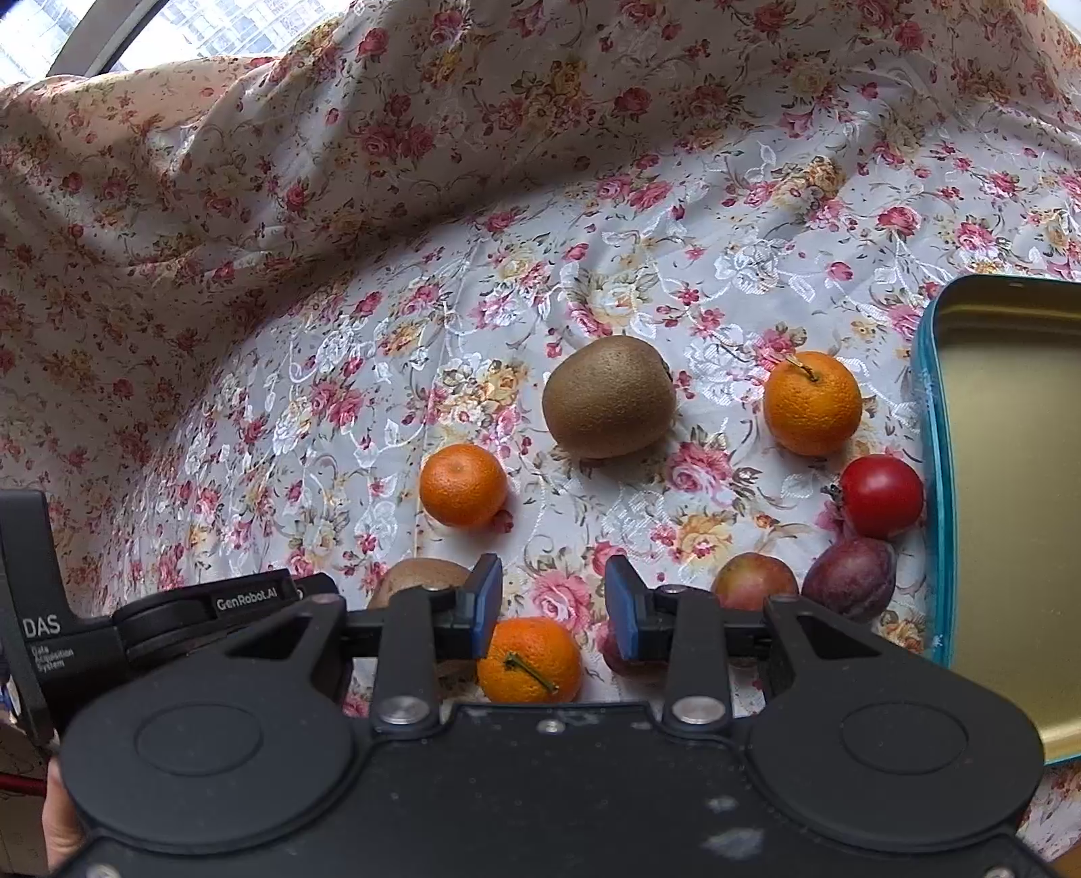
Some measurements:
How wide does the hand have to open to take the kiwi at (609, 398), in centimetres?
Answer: Measured across, the kiwi at (609, 398) comes to 5.6cm.
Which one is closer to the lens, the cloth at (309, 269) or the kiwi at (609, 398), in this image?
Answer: The nearer to the camera, of the cloth at (309, 269) and the kiwi at (609, 398), is the kiwi.
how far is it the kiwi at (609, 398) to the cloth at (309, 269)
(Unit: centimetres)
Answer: Measured point to point, the kiwi at (609, 398) and the cloth at (309, 269) are 34.2cm apart.
